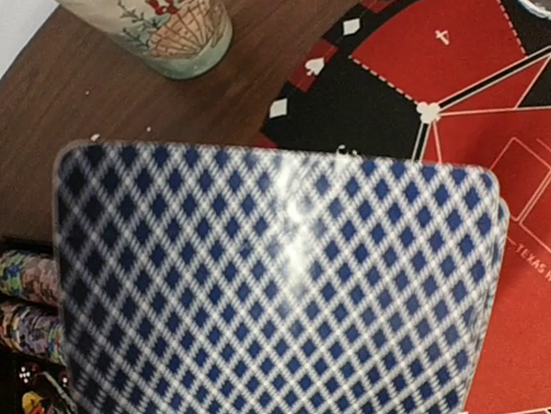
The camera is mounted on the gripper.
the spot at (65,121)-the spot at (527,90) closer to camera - The spot at (527,90)
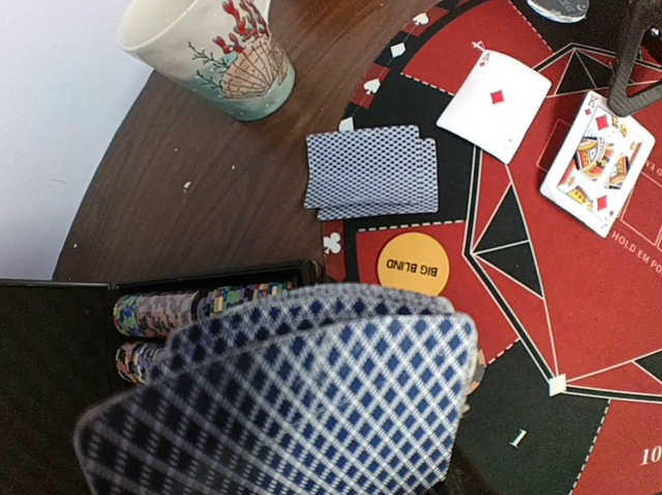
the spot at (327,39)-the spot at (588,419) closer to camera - The spot at (588,419)
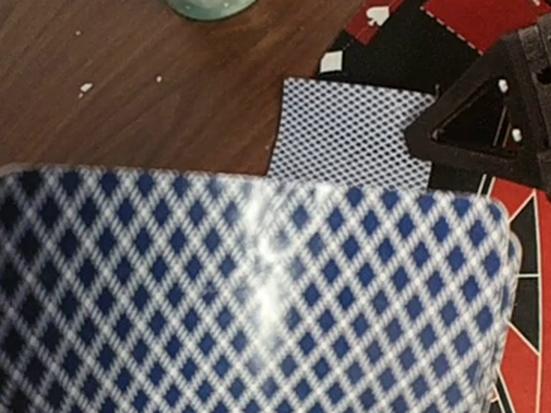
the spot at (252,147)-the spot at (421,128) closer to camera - The spot at (421,128)
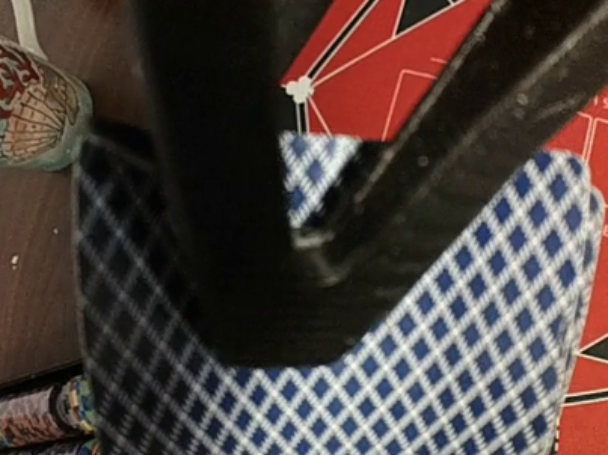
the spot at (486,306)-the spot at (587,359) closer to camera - The spot at (486,306)
